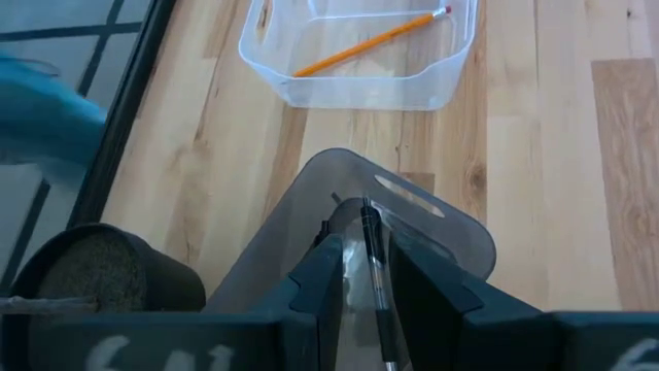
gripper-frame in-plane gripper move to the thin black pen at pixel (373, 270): Right 2.4cm and down 10.6cm
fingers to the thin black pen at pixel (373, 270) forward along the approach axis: 14.7cm
